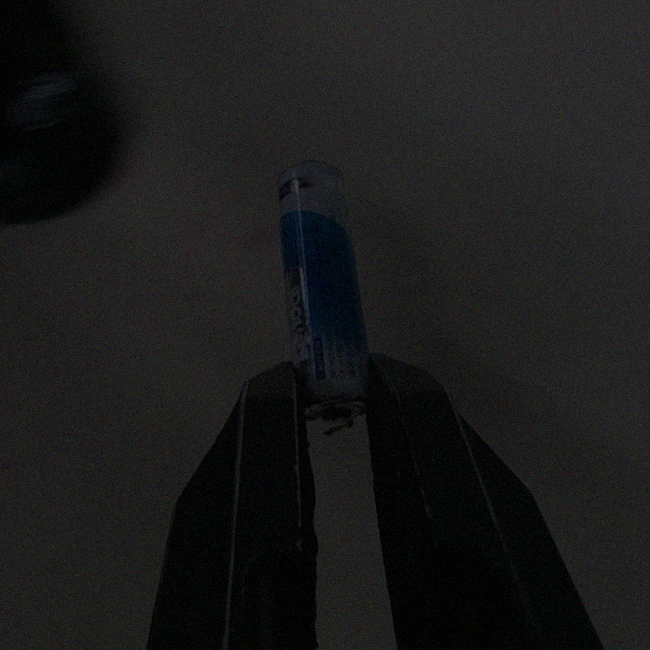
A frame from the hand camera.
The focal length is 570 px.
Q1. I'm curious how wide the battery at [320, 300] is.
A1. 14 millimeters

